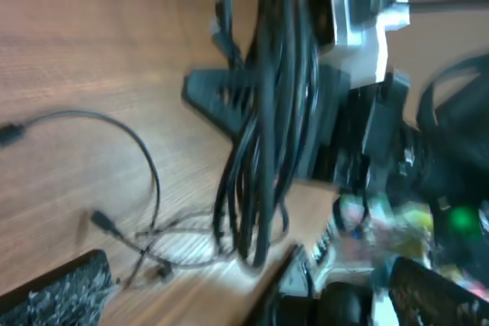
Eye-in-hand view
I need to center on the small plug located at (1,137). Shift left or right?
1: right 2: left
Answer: 2
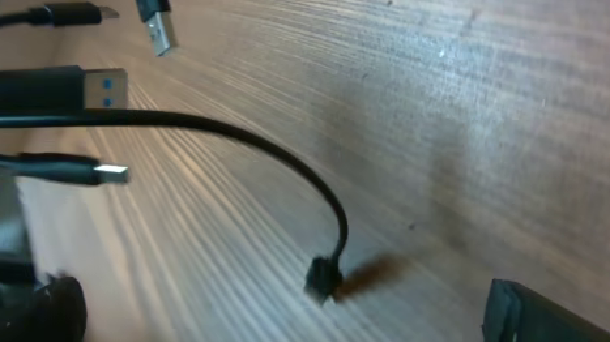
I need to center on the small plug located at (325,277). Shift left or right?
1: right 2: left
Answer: 1
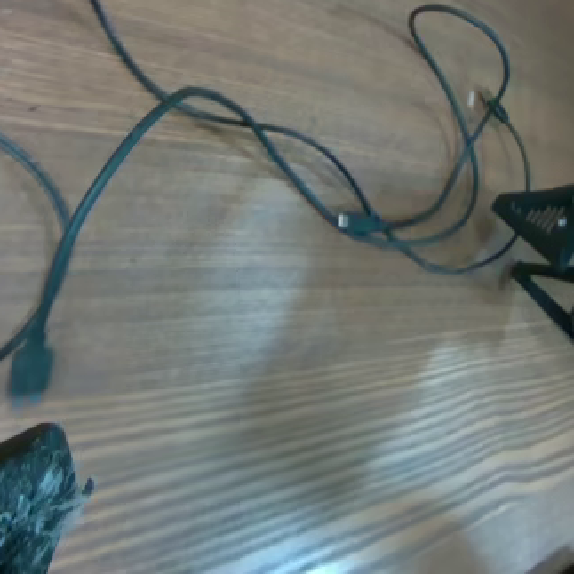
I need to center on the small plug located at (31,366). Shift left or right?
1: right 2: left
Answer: 2
